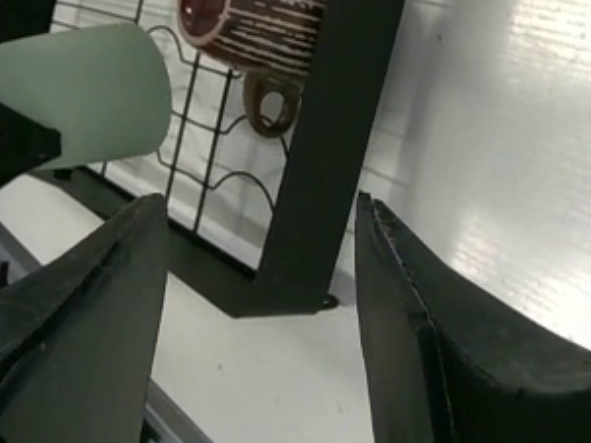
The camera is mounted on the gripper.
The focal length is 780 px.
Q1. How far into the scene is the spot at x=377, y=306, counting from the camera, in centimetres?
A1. 11.0 cm

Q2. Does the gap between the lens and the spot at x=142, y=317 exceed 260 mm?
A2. no

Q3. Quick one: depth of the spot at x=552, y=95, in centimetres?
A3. 34.1 cm

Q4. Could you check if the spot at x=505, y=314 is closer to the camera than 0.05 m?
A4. no

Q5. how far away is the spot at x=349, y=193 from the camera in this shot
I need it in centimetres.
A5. 39.1 cm

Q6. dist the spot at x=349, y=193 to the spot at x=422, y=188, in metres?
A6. 0.037 m

